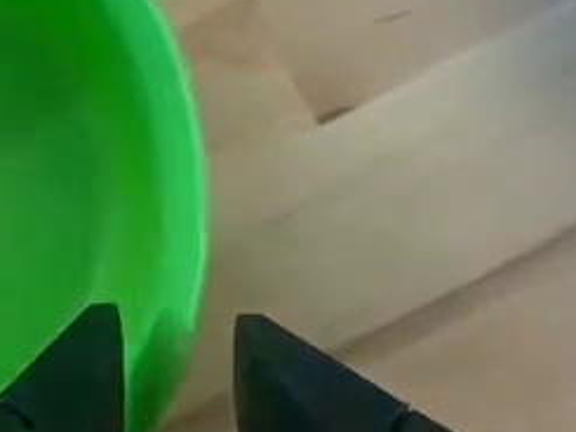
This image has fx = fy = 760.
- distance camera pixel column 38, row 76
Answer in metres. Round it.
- 0.13 m
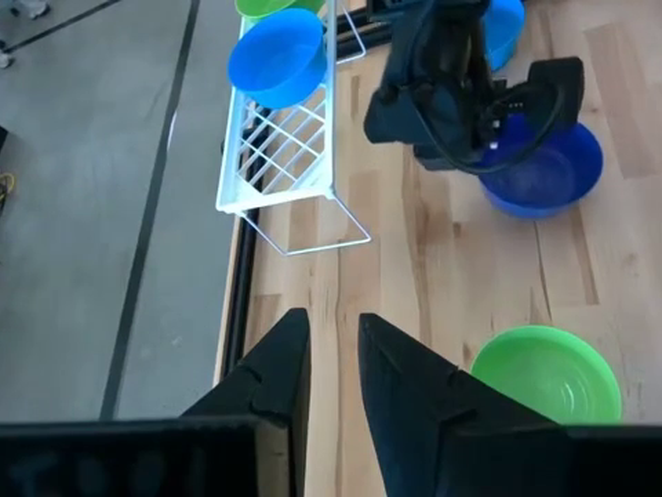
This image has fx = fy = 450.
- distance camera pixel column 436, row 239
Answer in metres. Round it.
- 0.54 m
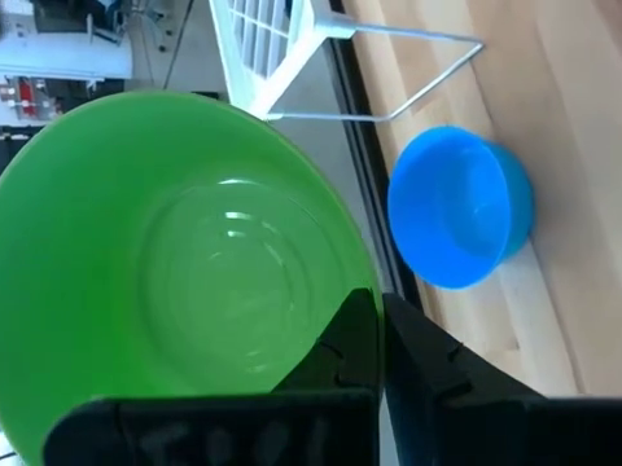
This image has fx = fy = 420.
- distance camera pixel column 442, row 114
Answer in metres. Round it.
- 0.35 m
